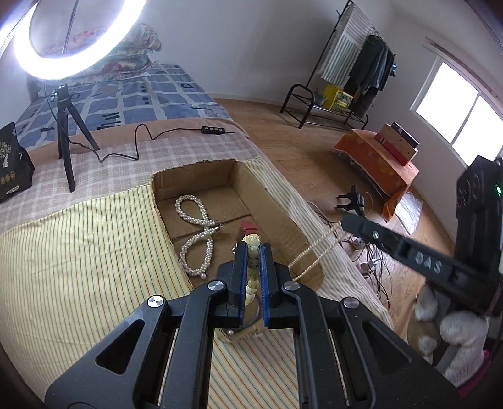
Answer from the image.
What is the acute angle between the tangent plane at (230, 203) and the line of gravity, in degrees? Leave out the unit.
87
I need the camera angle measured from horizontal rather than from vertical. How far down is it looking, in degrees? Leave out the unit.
44
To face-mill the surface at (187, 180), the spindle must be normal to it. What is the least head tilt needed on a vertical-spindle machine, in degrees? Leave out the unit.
77
